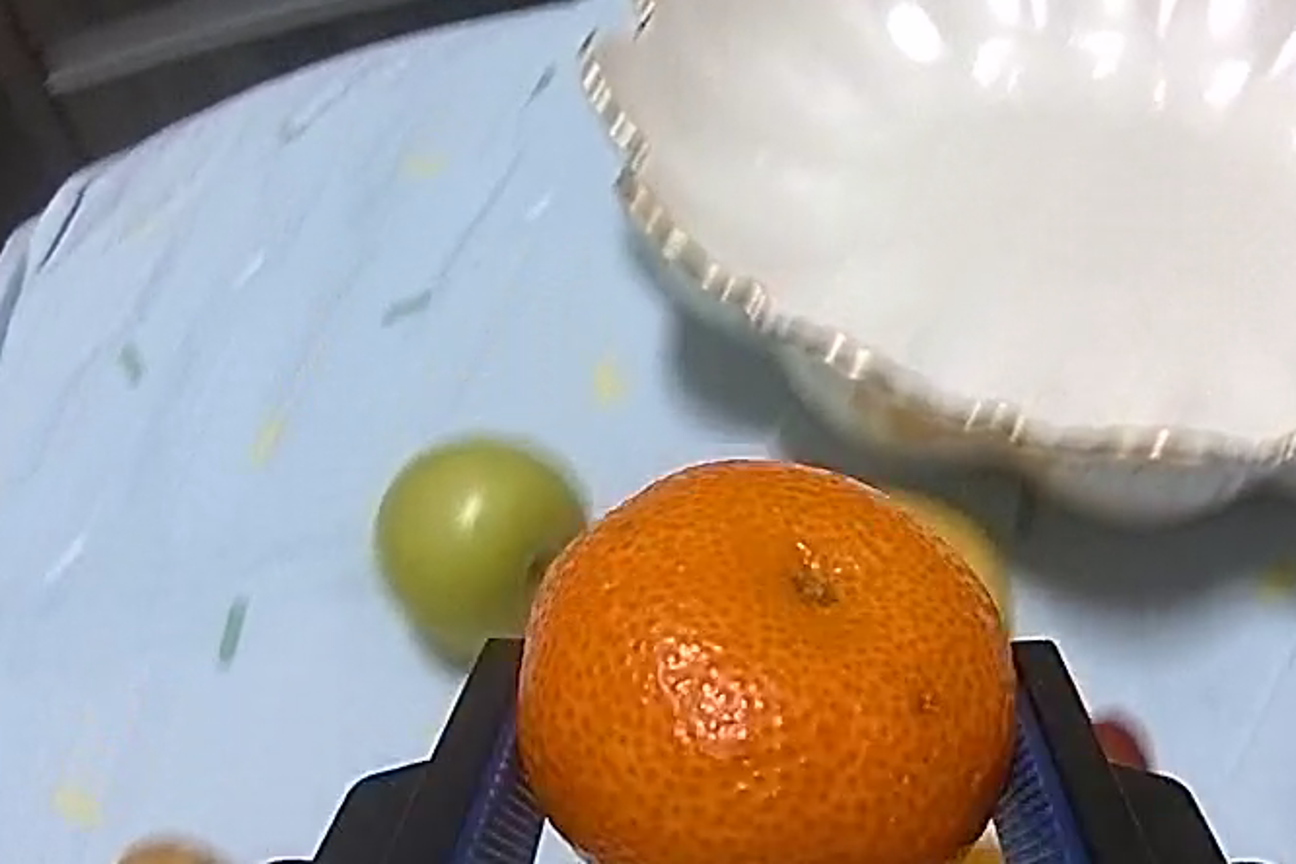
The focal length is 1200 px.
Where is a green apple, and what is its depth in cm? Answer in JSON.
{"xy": [471, 522], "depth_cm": 23.9}
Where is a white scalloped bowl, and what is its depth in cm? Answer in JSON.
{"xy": [1098, 162], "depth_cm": 35.5}
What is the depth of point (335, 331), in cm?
33.6
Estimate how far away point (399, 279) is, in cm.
35.0
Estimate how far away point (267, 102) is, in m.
0.424
